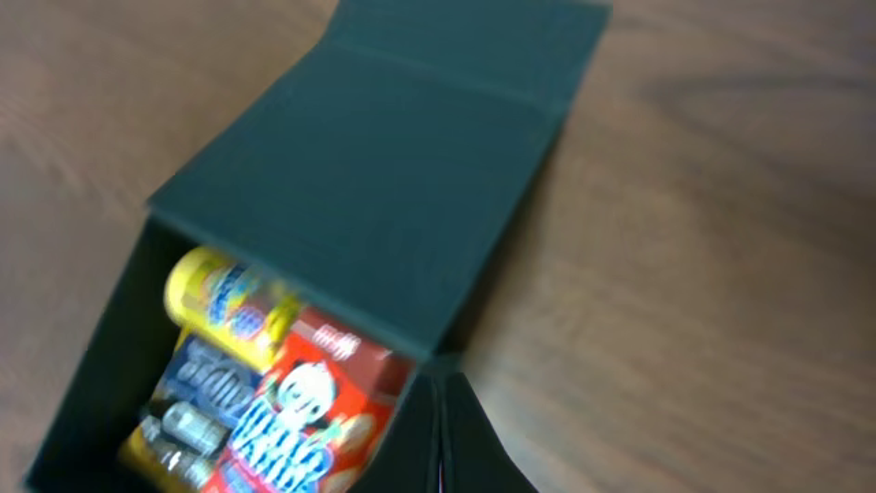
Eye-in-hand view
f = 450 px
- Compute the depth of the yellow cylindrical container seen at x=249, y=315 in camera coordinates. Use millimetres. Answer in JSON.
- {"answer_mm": 248}
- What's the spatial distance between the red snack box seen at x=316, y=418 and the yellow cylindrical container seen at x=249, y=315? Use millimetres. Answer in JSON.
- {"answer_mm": 74}
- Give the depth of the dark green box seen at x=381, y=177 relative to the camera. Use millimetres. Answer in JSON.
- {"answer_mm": 269}
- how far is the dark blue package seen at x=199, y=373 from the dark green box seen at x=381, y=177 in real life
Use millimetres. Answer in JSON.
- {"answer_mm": 164}
